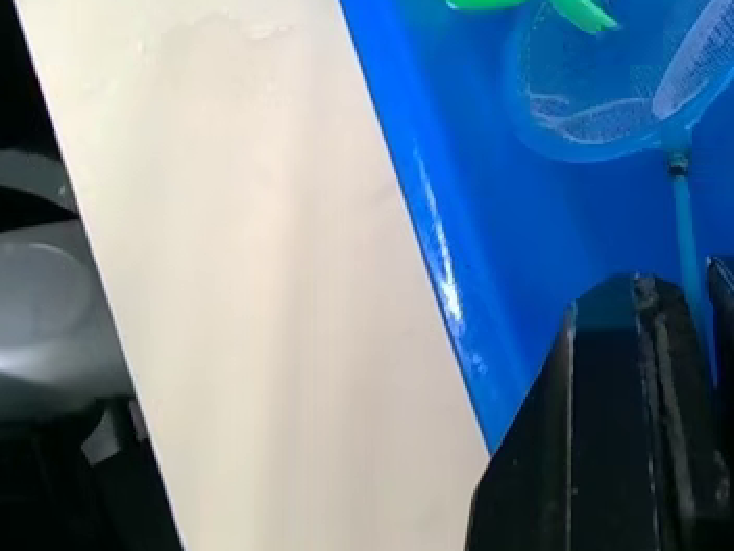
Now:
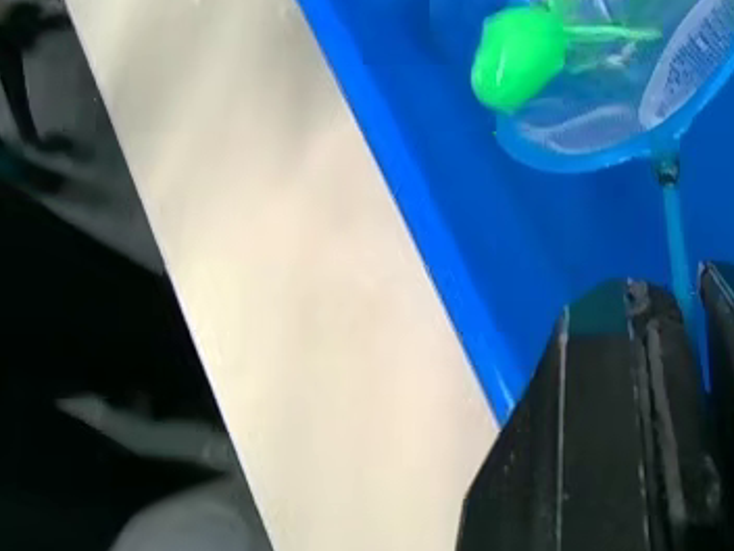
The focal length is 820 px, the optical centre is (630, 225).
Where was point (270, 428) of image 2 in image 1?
[83, 156]
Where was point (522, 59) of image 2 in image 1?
moved
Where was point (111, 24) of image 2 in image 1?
out of view
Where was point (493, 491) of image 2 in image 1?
on the gripper
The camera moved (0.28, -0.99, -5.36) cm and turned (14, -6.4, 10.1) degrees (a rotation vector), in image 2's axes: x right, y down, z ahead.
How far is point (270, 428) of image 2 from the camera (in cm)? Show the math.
Match in image 1: (83, 156)
Lens distortion: too large to triangulate
Depth by eye ≈ 32.5 cm
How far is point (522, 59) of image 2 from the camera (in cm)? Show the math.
Match in image 1: it moved, so can't triangulate
Depth by eye ≈ 19.1 cm
